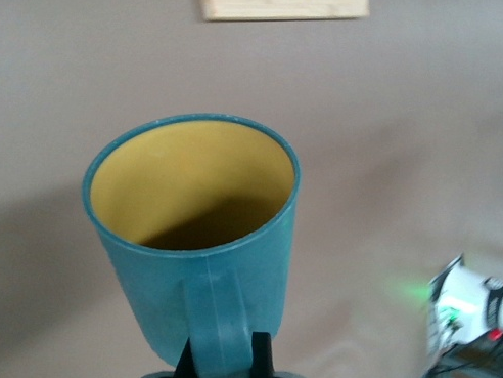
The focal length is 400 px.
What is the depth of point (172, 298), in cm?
13.2
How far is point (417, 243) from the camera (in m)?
0.942
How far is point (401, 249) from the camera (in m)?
0.894
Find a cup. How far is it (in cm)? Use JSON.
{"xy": [190, 196], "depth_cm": 18.1}
